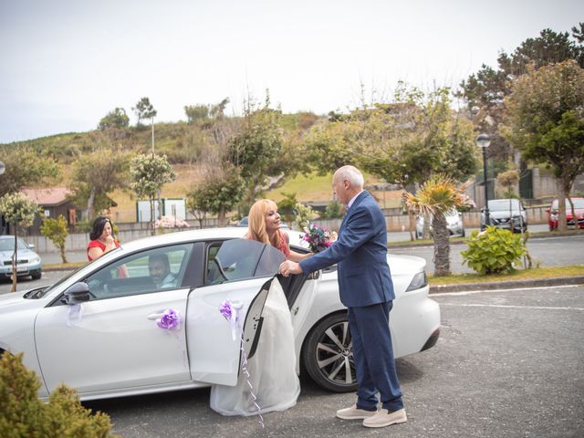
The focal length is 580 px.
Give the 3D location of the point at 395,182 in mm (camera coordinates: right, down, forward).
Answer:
(4372, -1560, 24328)

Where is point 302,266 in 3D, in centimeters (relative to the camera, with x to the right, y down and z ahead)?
(8, 37, 445)

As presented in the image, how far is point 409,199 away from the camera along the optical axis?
1168 cm

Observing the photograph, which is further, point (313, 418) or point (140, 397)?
point (140, 397)

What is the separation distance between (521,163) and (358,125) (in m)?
36.0

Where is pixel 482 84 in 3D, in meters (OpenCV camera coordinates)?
(19.90, -14.08, 60.28)

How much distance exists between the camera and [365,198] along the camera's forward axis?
4504mm

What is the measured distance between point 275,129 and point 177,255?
29.5m

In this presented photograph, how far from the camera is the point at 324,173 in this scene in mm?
40938

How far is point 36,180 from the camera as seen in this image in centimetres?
4147

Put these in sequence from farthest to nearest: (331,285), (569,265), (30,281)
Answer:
1. (30,281)
2. (569,265)
3. (331,285)

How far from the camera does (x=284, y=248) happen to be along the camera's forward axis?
5.39m

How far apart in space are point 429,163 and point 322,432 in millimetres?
18912

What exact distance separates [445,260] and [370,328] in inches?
329

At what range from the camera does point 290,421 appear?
15.2 feet

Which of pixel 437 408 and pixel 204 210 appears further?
pixel 204 210

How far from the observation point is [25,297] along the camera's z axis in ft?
17.4

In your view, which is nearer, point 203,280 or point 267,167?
point 203,280

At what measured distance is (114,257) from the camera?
5152 millimetres

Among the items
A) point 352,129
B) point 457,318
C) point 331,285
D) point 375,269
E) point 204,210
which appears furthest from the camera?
point 204,210

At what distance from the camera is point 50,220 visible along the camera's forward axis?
22.7 m

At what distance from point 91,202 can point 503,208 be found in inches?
1266

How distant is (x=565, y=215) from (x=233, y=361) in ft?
78.4
